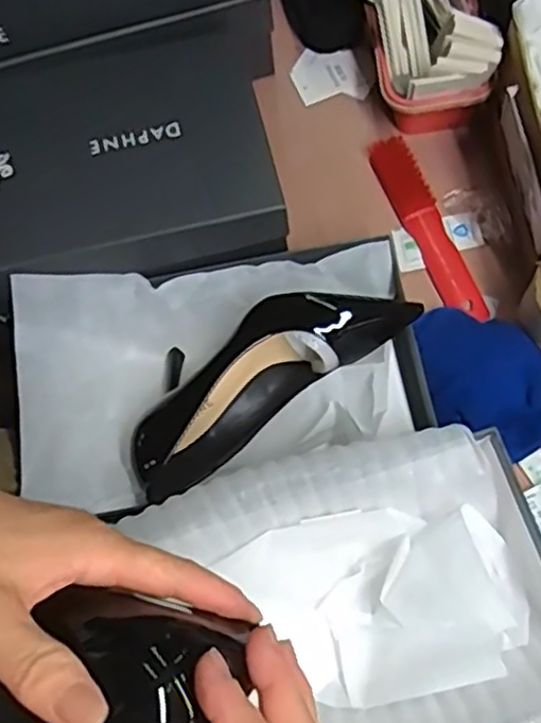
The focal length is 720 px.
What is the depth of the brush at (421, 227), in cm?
64.1
